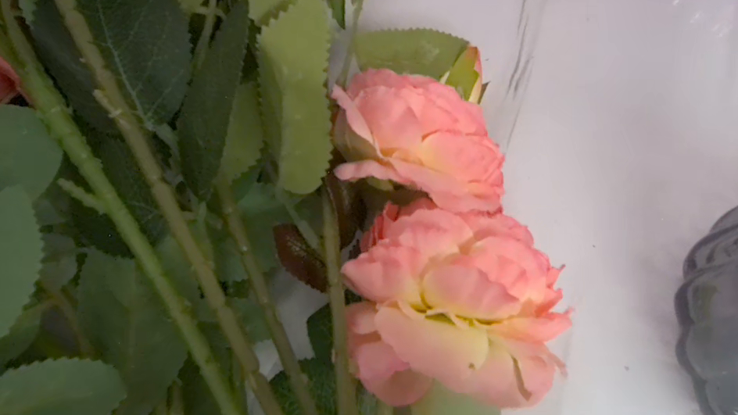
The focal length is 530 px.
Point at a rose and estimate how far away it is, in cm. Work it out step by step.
Position in the image: (413, 135)
Edge pixels: (338, 114), (502, 162)
Size in pixels = sqrt((502 - 338)**2 + (162 - 114)**2) = 171 px
True size ~ 5.0 cm
Depth = focal length * true size / size in pixels = 530 * 5.0 / 171 = 15.5 cm
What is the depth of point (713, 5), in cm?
27.7
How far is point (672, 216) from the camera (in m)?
0.23
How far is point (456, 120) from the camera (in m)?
0.16
